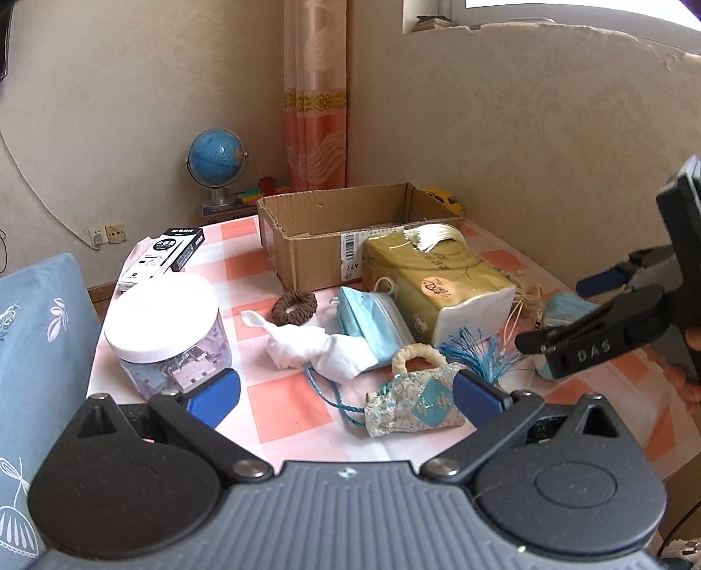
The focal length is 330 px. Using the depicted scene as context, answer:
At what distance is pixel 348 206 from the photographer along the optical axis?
457 mm

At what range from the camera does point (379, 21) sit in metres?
0.594

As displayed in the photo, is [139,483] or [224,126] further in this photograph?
[224,126]

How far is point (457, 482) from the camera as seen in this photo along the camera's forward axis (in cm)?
5.6

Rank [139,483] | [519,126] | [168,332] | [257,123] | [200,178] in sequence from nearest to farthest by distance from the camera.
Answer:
[139,483]
[168,332]
[519,126]
[200,178]
[257,123]

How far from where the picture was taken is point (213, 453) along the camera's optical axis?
0.065 m

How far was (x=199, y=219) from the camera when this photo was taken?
1.230 meters

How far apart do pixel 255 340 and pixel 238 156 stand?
3.051ft

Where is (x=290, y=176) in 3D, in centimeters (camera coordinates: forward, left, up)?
(106.2, 19.2, 40.7)

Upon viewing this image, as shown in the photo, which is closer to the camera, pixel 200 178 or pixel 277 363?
pixel 277 363

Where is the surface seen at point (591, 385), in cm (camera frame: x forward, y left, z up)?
(23.6, -23.2, -8.6)

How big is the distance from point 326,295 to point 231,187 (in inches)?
41.73

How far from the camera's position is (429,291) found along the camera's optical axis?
0.258m

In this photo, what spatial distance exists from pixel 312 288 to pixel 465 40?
0.498 meters

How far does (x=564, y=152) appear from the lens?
0.337 metres

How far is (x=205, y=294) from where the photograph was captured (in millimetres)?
239

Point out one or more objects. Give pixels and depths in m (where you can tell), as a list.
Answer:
- gold tissue pack [433, 280]: 0.270 m
- white lid [164, 328]: 0.205 m
- open cardboard box [351, 228]
- blue cushion [39, 351]
- checked tablecloth [285, 420]: 0.227 m
- globe [217, 164]: 0.973 m

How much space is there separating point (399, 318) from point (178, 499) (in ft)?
0.812
